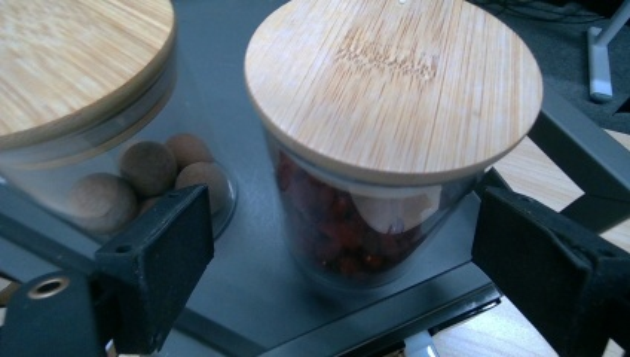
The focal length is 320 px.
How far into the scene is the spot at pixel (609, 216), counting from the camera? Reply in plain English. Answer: The spot at pixel (609, 216) has a depth from the camera of 3.8 inches.
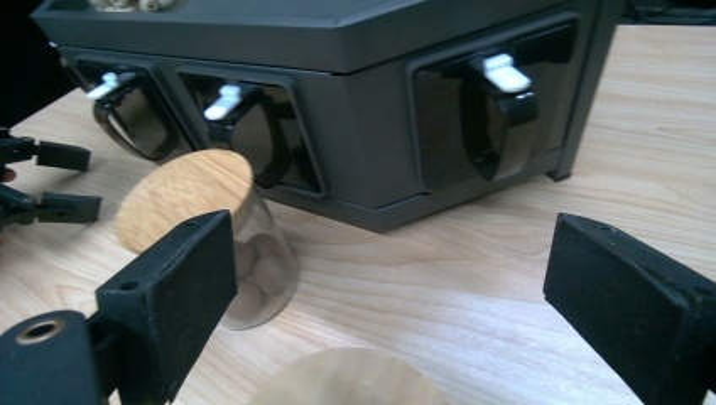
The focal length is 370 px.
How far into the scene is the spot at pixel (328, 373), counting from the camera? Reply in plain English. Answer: The spot at pixel (328, 373) has a depth from the camera of 4.2 inches.
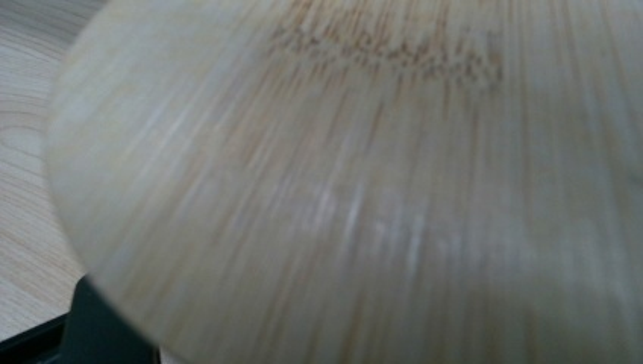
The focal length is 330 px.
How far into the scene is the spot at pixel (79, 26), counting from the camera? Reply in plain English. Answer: The spot at pixel (79, 26) has a depth from the camera of 7.4 inches.
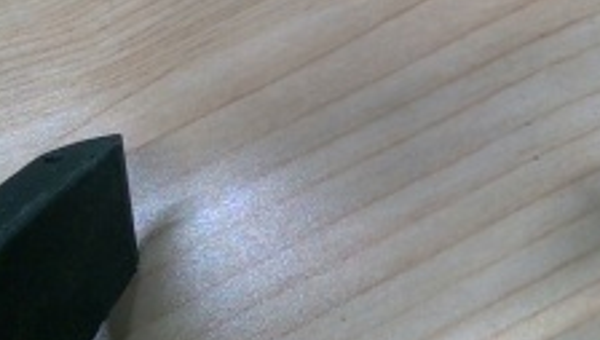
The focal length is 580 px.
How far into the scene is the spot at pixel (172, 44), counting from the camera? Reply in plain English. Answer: The spot at pixel (172, 44) has a depth from the camera of 4.6 inches.
